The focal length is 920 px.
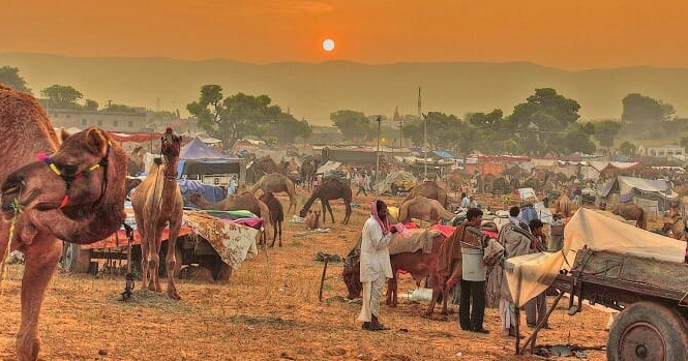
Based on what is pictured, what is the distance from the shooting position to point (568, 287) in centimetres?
1124

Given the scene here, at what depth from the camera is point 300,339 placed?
502 inches

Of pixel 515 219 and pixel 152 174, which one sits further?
pixel 152 174

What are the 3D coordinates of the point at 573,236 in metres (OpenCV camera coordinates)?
(2.86, 0.70, 11.23)

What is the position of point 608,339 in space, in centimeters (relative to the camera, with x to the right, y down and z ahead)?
(313, 189, 1064)

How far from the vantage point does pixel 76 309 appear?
46.2 feet

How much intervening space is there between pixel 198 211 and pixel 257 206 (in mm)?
6485

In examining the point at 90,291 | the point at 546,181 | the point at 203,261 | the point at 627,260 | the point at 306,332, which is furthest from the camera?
the point at 546,181

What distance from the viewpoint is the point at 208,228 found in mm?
18603

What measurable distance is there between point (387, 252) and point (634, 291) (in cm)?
519

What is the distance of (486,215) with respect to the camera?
30.3m

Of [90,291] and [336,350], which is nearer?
[336,350]

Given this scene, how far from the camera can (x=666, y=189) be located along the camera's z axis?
179 ft

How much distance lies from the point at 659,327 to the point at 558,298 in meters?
1.66

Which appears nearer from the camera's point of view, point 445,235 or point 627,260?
point 627,260

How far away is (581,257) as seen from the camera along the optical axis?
11.0 metres

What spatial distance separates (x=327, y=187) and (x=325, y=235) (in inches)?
258

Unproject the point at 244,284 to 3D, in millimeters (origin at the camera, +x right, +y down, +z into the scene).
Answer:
(-1992, 2121, 18965)

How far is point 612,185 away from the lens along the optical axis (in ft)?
178

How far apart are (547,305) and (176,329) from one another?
6481 millimetres

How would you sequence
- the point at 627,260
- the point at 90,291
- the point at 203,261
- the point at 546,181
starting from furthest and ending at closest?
the point at 546,181, the point at 203,261, the point at 90,291, the point at 627,260

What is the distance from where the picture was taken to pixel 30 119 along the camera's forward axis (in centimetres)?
708

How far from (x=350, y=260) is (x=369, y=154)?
61574 mm
